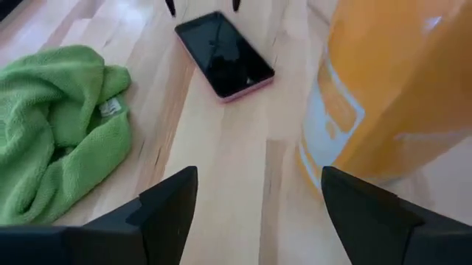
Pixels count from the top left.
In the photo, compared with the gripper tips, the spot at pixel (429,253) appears lower.
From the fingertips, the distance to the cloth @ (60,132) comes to 21.6 centimeters.
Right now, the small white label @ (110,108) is 22.1 centimeters from the gripper tips.
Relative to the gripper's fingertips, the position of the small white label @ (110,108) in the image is higher.
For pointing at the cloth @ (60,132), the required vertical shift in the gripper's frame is down.
